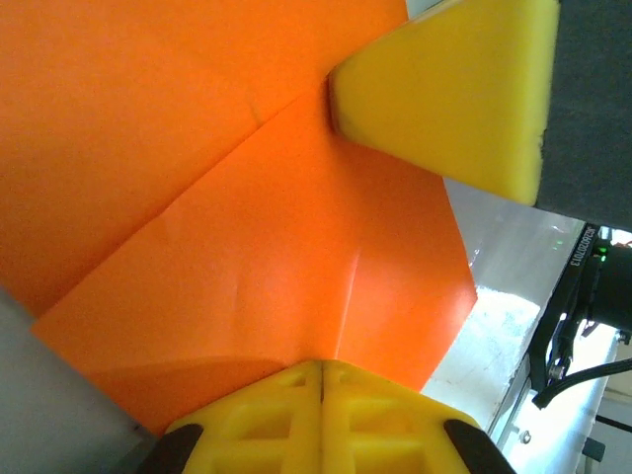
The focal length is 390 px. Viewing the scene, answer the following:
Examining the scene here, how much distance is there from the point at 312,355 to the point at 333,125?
0.171ft

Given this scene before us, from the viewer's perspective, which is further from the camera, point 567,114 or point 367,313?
point 367,313

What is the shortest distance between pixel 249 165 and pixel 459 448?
56 mm

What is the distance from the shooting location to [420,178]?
0.11 m

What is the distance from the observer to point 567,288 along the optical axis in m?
0.27

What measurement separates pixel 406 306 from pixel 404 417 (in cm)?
5.1

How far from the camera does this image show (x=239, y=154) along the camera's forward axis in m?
0.07

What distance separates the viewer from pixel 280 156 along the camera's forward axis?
74 mm

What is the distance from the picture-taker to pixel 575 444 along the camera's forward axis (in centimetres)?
55.4

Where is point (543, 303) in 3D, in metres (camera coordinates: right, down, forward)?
(0.149, 0.044, 0.252)

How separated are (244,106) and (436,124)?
33 mm

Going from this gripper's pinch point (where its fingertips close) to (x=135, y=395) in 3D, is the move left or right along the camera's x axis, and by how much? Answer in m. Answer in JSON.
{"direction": "left", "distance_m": 0.031}

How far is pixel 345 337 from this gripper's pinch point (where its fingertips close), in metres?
0.01

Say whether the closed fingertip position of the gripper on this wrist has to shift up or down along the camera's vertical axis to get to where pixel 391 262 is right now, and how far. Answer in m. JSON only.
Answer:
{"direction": "up", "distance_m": 0.028}

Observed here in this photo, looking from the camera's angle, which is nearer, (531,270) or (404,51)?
(404,51)

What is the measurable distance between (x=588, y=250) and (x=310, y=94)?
301mm

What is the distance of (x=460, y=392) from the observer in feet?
0.57

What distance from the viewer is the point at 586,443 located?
62.7cm

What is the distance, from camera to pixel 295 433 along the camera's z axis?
0.201 ft

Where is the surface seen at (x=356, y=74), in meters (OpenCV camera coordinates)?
(0.007, -0.030, 0.072)

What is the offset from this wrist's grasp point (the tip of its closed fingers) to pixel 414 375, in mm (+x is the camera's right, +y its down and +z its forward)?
(31, 12, 37)

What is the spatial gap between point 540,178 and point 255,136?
48mm

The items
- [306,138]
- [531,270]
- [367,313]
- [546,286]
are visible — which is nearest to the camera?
[306,138]

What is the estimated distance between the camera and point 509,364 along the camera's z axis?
8.75 inches

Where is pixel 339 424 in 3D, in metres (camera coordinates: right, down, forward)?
(0.004, 0.031, 0.063)

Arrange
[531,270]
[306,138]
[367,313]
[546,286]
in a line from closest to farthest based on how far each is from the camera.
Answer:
[306,138], [367,313], [531,270], [546,286]

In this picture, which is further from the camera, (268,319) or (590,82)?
(268,319)
